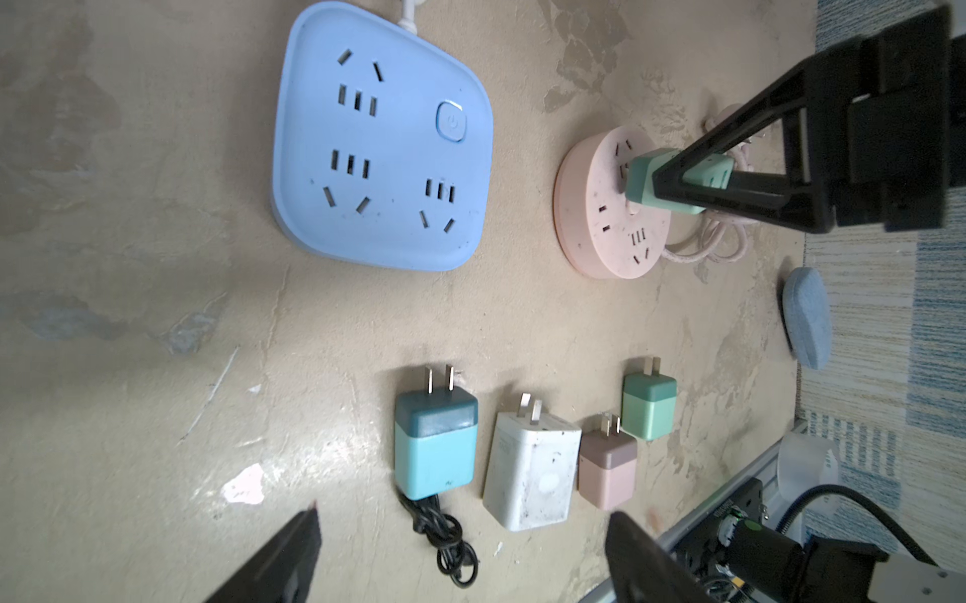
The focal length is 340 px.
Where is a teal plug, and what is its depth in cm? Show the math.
Pixel: (437, 415)
Edges: (395, 433), (476, 433)
Size in pixels = 476 − 395 = 81 px
True size ≈ 4.3 cm
Distance from the camera = focal length × true size / size in pixels = 340 × 4.3 / 81 = 18.0 cm
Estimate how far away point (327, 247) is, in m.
0.134
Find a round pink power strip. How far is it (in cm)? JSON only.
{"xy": [612, 233], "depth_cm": 23.3}
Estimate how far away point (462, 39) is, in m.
0.179
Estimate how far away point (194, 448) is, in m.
0.142
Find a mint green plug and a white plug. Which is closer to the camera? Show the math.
Mint green plug: at (649, 388), depth ≈ 28.2 cm
White plug: at (531, 470), depth ≈ 20.4 cm
Depths: 20.4 < 28.2
Closer to the camera: white plug
